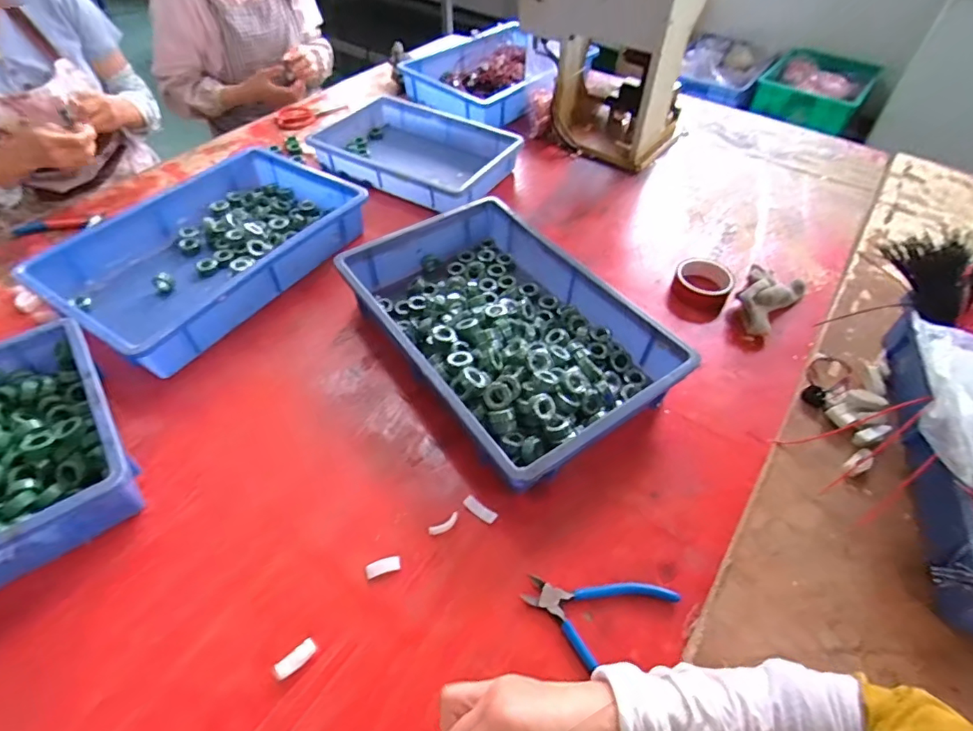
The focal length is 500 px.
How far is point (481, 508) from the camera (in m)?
0.55
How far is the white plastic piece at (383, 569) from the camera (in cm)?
51.2
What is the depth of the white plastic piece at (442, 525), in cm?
54.2
